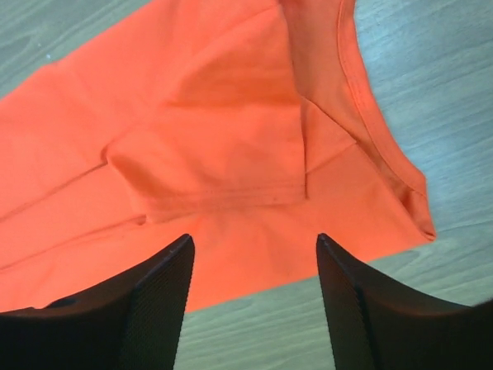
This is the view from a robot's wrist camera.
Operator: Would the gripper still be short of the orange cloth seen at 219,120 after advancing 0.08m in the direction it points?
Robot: yes
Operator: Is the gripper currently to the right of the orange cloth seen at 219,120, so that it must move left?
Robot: yes
